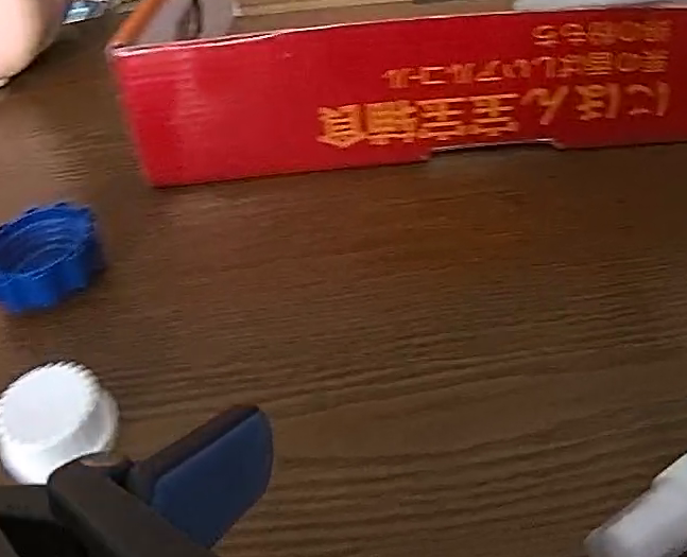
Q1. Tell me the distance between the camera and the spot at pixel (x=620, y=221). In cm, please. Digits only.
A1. 29.4

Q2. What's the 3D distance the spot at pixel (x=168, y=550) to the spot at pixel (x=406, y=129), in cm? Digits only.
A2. 27.3

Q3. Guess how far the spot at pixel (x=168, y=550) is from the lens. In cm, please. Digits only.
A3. 8.0

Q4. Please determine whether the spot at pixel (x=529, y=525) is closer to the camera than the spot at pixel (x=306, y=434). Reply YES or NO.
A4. YES

